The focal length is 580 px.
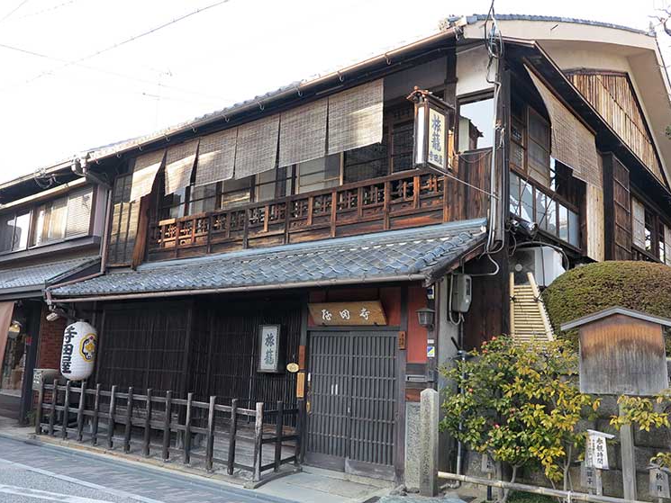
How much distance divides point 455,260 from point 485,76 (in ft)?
12.1

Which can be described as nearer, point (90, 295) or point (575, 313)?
point (575, 313)

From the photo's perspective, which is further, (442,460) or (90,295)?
(90,295)

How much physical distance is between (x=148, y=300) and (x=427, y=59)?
8.61 meters

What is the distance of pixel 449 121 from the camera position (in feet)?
33.5

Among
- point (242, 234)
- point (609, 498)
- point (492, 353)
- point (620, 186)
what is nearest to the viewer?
point (609, 498)

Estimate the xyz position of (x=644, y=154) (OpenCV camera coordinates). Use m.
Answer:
(9.61, -3.03, 18.11)

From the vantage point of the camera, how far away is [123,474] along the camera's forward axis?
10598mm

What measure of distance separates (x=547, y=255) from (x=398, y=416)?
4.35 meters

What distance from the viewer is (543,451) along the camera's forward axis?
745cm

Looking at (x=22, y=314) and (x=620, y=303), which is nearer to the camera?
(x=620, y=303)

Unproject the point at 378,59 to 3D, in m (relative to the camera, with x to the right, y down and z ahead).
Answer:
(0.78, -3.45, 10.44)

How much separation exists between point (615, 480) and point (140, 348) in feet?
35.0

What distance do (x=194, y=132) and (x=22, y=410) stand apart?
9.66 metres

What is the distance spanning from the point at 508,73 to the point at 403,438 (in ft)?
21.6

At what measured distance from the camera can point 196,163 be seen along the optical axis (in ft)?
45.2

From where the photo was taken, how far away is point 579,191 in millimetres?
14065

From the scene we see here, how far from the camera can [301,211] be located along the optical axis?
12.4 metres

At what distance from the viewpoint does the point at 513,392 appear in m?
7.81

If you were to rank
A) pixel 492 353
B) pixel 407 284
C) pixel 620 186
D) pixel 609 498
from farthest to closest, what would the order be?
pixel 620 186 > pixel 407 284 > pixel 492 353 > pixel 609 498

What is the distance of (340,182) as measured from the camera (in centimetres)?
1246

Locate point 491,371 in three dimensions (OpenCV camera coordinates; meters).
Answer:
(2.19, 1.69, 8.18)

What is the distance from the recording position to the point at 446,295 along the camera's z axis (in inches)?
378
